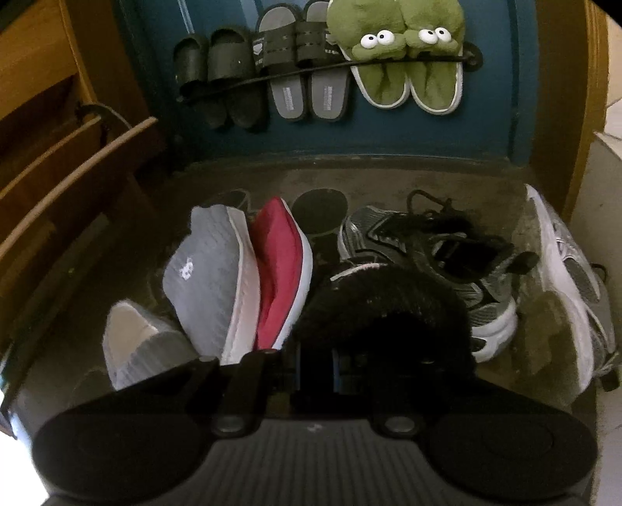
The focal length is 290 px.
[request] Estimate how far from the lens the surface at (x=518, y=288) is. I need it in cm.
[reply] The surface at (x=518, y=288) sits 24.1 cm from the camera.
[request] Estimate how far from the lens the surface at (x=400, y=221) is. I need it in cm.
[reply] The surface at (x=400, y=221) sits 28.7 cm from the camera.
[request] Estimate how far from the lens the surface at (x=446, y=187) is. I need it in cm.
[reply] The surface at (x=446, y=187) sits 45.1 cm from the camera.
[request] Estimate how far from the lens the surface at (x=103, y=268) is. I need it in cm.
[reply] The surface at (x=103, y=268) sits 49.5 cm from the camera.
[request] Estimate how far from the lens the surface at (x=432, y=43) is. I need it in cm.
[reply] The surface at (x=432, y=43) sits 30.6 cm from the camera.
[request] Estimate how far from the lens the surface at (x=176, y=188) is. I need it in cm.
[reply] The surface at (x=176, y=188) sits 66.6 cm from the camera.
